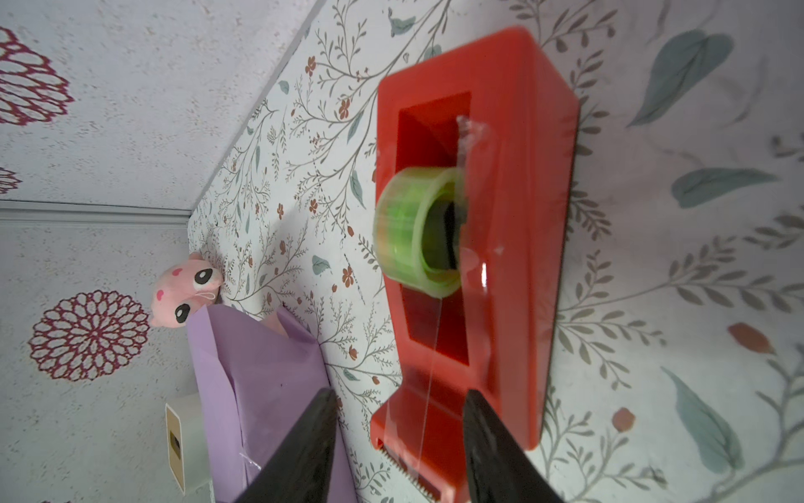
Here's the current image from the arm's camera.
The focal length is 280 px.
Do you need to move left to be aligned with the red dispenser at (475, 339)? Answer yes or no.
no
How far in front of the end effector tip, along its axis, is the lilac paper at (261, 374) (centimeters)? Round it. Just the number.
10
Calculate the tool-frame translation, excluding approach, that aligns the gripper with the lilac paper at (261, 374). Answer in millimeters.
left: 111 and down: 103
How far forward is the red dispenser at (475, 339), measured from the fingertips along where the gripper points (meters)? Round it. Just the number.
0.01
